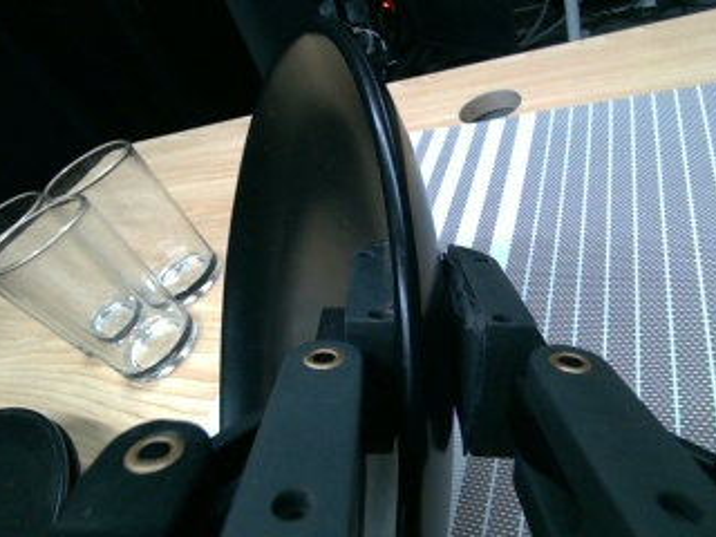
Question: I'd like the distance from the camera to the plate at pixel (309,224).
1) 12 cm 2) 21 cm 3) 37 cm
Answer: 2) 21 cm

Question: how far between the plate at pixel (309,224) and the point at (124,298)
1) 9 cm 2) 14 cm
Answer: 2) 14 cm

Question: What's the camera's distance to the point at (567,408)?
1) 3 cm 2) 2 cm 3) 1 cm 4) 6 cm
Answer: 4) 6 cm

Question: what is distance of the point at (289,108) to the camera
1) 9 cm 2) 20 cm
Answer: 2) 20 cm

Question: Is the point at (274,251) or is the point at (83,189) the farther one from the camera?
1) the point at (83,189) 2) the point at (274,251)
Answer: 1) the point at (83,189)

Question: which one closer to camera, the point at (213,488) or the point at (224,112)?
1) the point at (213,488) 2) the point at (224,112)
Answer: 1) the point at (213,488)

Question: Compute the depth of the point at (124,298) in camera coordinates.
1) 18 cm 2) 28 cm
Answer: 2) 28 cm

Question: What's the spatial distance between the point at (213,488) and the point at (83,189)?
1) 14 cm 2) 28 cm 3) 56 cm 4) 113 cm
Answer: 2) 28 cm

